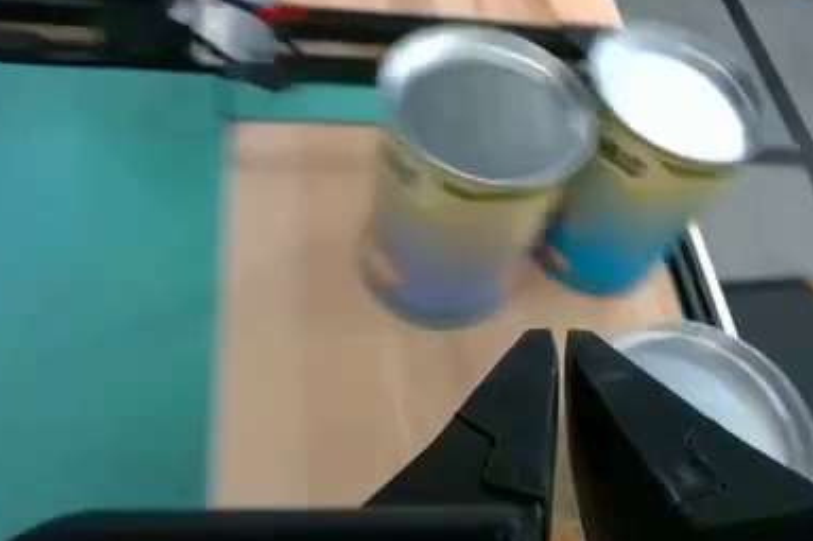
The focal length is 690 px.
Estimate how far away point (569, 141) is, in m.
0.221
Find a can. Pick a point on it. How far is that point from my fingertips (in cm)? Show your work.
Where the fingertips would meet: pixel (573, 370), depth ≈ 10.9 cm
Can: pixel (491, 136), depth ≈ 21.3 cm
Ahead = object depth - fingertip depth = 21.3 - 10.9 = 10.4 cm
Right of the fingertips ≈ -1.5 cm
Down from the fingertips ≈ -5.4 cm
Total distance = √(ahead² + right² + down²) = √(10.4² + (-1.5)² + (-5.4)²) = 11.8 cm
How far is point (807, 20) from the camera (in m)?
2.267
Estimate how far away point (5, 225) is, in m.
0.411
